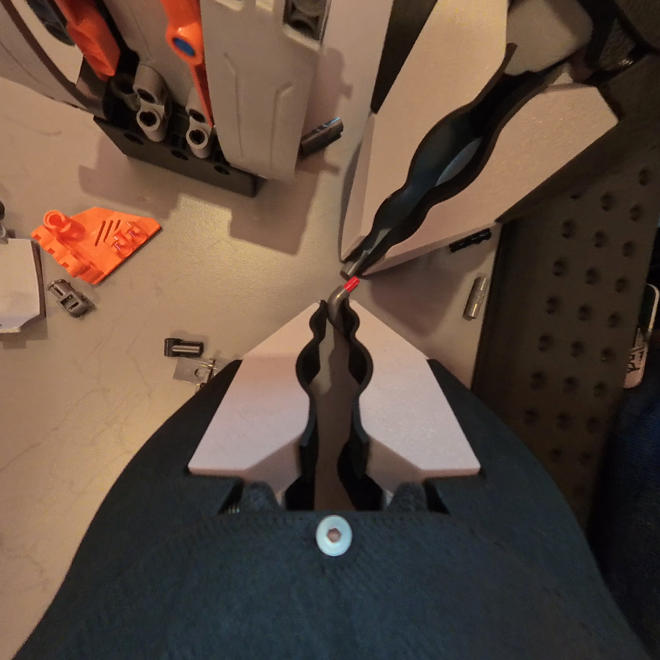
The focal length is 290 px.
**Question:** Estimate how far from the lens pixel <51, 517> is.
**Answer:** 13.4 centimetres.

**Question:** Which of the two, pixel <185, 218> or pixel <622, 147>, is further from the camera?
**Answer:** Pixel <185, 218>.

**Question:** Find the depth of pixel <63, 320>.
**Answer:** 13.1 centimetres.

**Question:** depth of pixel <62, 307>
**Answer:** 12.5 centimetres.

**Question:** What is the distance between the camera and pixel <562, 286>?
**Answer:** 16.2 centimetres.

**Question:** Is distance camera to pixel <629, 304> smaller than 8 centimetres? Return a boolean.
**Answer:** False

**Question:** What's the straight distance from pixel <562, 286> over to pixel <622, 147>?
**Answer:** 8.9 centimetres.

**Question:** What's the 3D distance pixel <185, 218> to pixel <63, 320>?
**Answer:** 6.9 centimetres.

